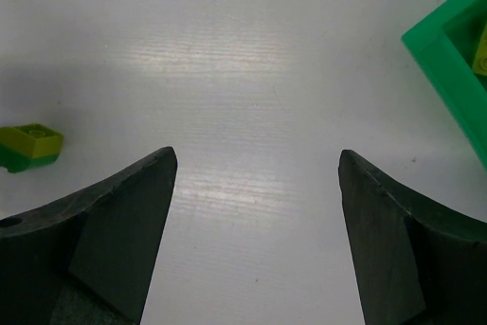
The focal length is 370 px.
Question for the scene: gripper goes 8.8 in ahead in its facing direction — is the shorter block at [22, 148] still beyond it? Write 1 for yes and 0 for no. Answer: 0
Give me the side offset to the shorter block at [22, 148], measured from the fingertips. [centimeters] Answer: Left: 21.4 cm.
